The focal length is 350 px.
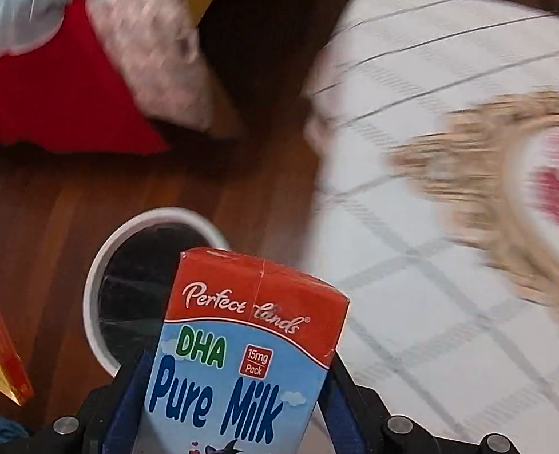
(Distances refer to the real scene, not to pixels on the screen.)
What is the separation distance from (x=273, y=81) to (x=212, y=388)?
935mm

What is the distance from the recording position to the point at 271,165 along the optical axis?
2.629ft

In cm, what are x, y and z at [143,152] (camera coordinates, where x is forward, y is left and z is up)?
(81.8, 33.3, 19.2)

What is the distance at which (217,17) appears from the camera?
1119 mm

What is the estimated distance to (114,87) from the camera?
617 millimetres

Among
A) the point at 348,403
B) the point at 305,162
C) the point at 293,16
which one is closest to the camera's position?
the point at 348,403

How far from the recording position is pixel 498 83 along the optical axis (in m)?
0.244

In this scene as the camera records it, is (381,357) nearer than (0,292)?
Yes

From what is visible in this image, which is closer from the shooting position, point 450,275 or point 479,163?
point 450,275

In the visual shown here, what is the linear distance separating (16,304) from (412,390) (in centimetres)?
114.6

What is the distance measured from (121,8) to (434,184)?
543 mm

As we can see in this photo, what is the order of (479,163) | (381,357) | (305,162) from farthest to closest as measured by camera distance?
(305,162)
(479,163)
(381,357)

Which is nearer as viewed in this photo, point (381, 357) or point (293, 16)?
point (381, 357)

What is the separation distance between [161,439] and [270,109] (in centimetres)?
86.8

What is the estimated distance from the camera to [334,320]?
9.3cm

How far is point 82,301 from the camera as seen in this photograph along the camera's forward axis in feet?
2.619

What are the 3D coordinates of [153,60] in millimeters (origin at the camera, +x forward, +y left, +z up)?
(528, 205, 291)

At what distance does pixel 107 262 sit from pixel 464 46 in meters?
0.541

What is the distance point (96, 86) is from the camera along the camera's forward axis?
618mm

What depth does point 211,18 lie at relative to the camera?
112.8 centimetres

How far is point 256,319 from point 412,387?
14.2cm

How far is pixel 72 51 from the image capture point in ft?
1.754

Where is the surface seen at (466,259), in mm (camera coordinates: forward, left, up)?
(201, -120, -17)
